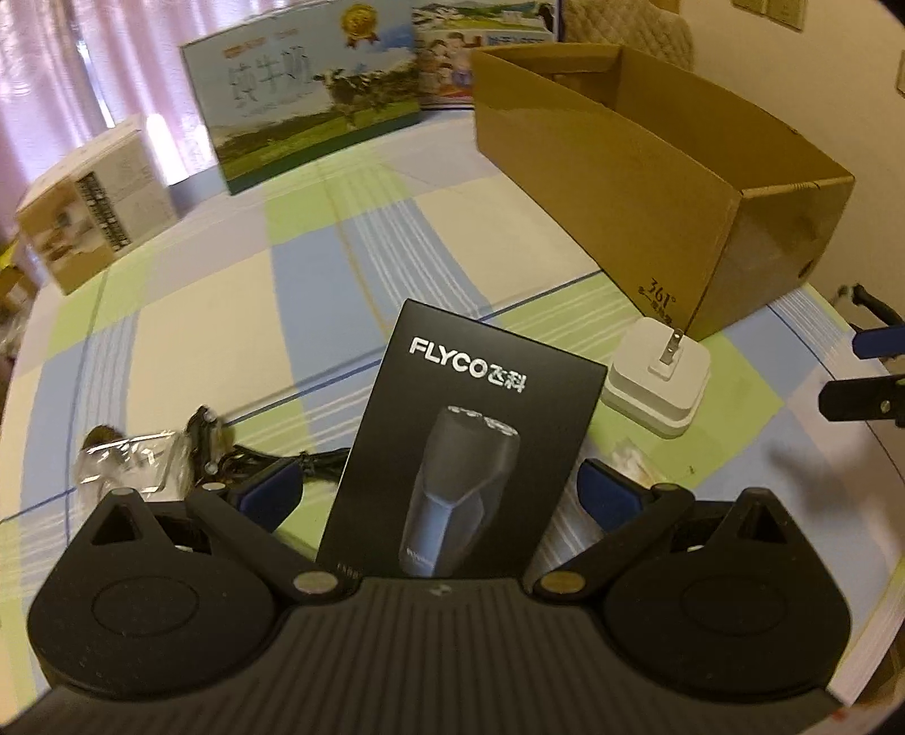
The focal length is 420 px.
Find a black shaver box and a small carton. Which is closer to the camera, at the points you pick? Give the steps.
Black shaver box: at (470, 447), depth ≈ 14.3 cm
Small carton: at (94, 204), depth ≈ 33.2 cm
Comparison: 14.3 < 33.2
Closer: black shaver box
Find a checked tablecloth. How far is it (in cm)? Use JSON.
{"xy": [294, 294], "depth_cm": 32.7}
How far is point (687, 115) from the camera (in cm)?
35.7
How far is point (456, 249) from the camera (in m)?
0.347
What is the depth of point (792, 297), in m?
0.289
